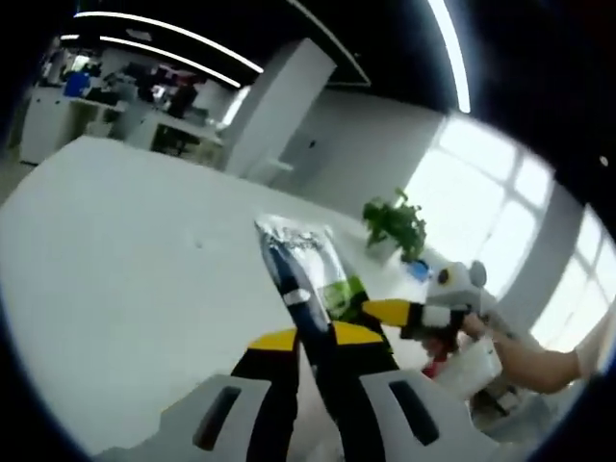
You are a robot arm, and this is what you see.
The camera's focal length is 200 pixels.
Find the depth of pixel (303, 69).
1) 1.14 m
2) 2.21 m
2
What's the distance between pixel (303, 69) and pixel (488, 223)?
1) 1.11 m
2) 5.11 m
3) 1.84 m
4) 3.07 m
4
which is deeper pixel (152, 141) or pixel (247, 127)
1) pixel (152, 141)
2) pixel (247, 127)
2
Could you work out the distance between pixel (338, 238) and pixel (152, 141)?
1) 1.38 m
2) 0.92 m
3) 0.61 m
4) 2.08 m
4
